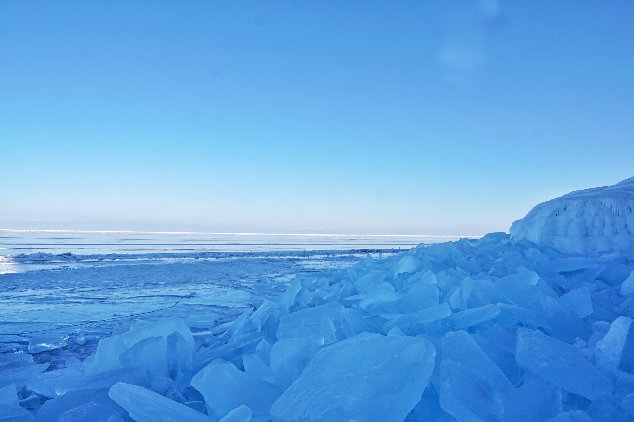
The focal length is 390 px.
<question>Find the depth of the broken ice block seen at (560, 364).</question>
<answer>~8 feet</answer>
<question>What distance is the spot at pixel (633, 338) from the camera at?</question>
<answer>~8 feet</answer>
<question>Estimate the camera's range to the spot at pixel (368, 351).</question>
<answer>~8 feet</answer>
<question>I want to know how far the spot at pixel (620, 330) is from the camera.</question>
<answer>~8 feet</answer>
